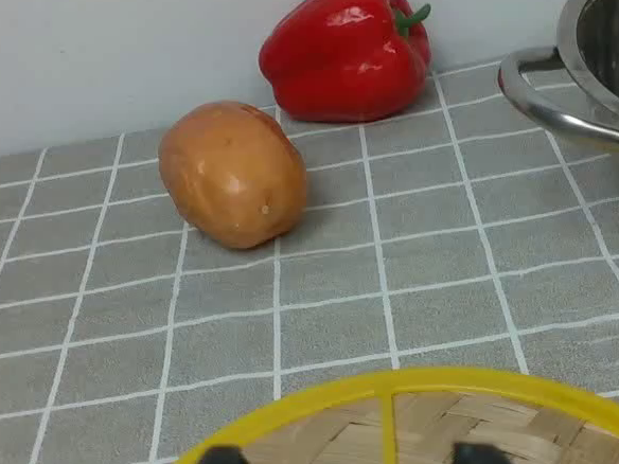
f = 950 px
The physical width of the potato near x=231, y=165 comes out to 6 cm.
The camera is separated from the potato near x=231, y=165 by 39 cm.
